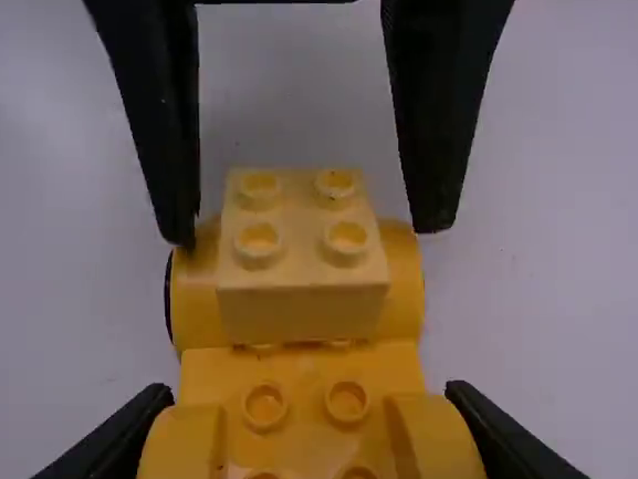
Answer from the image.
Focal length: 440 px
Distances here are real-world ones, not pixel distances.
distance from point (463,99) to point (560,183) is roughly 0.109 m
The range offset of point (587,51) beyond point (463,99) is 0.168 m.
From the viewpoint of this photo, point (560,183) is 0.171 m away.
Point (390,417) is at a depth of 0.081 m.
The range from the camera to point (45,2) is 0.252 m.
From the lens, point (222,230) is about 0.086 m away.
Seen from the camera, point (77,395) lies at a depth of 0.105 m.
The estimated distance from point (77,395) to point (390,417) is 0.078 m.
